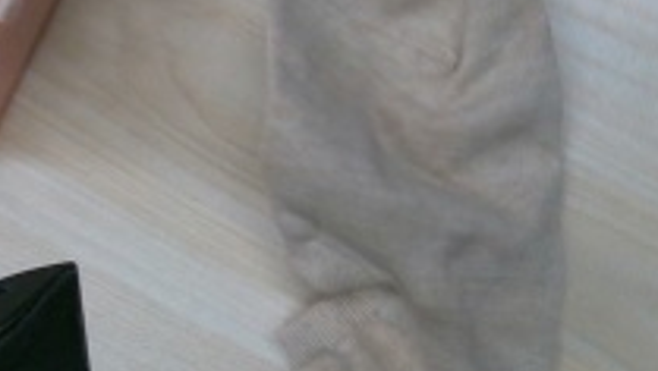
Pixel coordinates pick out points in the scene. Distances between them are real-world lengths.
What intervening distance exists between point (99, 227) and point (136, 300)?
0.023 m

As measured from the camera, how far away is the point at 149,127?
0.628ft

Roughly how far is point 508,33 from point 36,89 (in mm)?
130

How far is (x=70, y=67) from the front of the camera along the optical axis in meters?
0.194

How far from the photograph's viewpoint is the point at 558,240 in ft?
0.594

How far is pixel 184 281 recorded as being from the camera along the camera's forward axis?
0.619 feet

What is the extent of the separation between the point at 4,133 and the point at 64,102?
19 millimetres

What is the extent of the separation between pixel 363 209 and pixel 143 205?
6.1 centimetres

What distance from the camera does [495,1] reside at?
18.5 cm

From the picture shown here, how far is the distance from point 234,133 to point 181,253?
0.118ft

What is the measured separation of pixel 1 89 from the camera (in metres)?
0.186

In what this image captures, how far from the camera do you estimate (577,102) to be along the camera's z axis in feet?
0.600

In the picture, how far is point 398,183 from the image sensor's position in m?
0.185

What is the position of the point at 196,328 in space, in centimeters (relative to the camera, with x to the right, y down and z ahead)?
(-3.7, 4.0, 18.8)

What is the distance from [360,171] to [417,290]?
0.036 metres

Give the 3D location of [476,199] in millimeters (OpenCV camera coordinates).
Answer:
(40, 4, 183)

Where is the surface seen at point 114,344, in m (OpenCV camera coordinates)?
(-0.060, 0.045, 0.189)

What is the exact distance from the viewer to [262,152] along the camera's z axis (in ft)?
0.618
